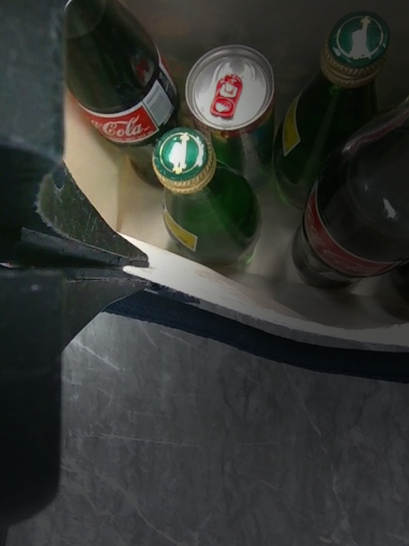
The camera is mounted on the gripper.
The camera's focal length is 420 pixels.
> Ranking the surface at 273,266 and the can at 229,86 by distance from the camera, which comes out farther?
the surface at 273,266
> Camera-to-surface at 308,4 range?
8.9 in
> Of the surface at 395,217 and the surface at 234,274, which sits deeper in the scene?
the surface at 234,274
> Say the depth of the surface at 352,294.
13.0 in
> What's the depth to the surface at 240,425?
14.0 in
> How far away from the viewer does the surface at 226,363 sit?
14.3 in
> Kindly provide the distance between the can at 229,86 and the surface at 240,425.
10.3 in
